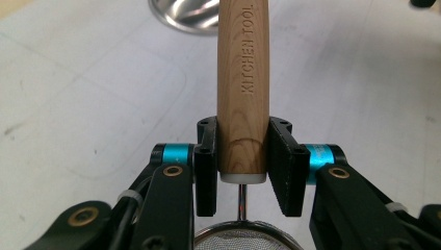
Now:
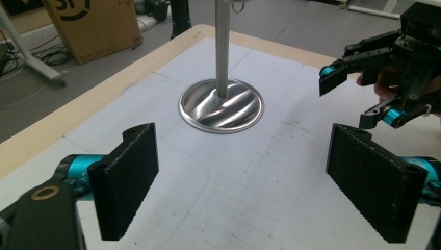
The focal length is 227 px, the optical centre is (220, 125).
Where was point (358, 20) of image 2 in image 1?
out of view
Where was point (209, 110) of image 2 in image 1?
[189, 9]
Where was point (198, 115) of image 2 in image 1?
[175, 13]
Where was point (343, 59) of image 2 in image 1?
moved
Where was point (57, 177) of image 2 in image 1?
on the gripper
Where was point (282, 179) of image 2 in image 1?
[273, 87]
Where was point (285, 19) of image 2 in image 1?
out of view
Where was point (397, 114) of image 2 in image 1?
moved
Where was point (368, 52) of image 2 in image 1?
moved
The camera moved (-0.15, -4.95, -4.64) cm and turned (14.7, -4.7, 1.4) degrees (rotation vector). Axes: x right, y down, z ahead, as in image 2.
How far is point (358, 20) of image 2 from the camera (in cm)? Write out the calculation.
Match in image 1: out of view, so can't triangulate
Depth ≈ 228.4 cm
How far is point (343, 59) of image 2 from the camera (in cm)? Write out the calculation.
Match in image 1: it moved, so can't triangulate
Depth ≈ 26.0 cm
